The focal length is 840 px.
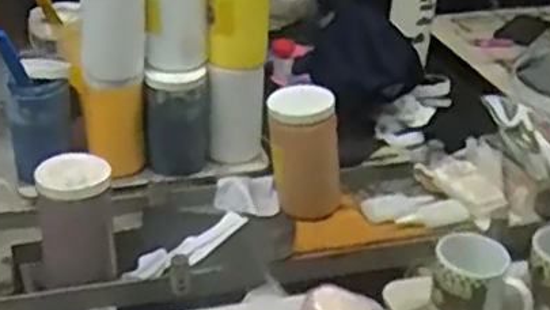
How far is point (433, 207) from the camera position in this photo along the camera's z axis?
4.125ft

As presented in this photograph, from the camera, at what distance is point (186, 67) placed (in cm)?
125.0

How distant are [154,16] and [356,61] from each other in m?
0.31

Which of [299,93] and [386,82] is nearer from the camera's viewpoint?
[299,93]

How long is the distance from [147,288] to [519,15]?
1.23m

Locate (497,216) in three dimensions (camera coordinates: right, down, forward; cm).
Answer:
(30.9, 8.5, 120.9)

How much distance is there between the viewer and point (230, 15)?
3.979 feet

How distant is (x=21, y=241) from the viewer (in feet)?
3.83

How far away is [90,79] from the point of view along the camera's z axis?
46.61 inches

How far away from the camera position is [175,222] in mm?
1221

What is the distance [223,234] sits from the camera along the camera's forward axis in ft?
3.99

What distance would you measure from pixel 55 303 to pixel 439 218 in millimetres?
557

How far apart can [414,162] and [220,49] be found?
14.43 inches

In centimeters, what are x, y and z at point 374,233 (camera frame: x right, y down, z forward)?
(14.2, 11.2, 123.2)

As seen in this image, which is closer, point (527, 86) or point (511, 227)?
point (511, 227)

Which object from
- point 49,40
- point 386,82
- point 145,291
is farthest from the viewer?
point 49,40

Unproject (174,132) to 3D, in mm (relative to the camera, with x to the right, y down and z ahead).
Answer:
(-157, -35, 1297)

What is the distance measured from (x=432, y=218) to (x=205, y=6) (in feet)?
1.48

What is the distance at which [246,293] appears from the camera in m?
1.10

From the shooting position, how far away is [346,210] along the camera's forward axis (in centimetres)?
124.5

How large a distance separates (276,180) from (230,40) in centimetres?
21.9

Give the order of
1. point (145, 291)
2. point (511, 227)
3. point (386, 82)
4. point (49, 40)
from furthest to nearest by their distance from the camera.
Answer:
point (49, 40)
point (386, 82)
point (511, 227)
point (145, 291)

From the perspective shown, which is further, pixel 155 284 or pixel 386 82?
pixel 386 82
